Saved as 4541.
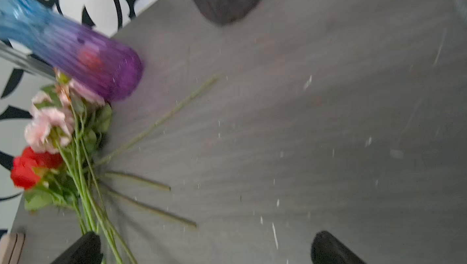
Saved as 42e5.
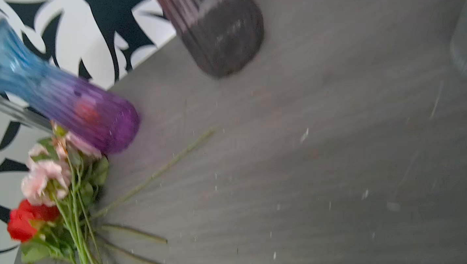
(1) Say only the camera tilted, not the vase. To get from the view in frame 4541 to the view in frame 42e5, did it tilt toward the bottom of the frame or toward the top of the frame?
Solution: toward the top of the frame
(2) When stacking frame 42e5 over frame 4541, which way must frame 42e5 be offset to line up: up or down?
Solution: up
